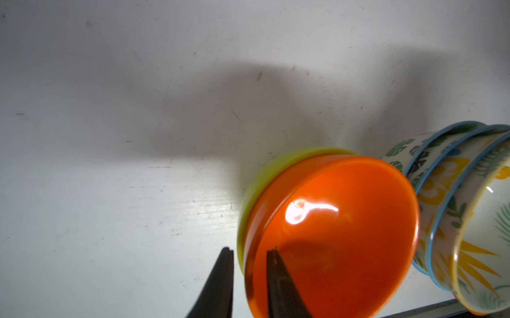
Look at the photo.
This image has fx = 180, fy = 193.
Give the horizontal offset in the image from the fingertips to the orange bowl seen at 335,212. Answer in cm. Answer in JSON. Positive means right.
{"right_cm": 6.5}
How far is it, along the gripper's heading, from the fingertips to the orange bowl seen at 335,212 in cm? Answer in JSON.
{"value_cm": 4.3}
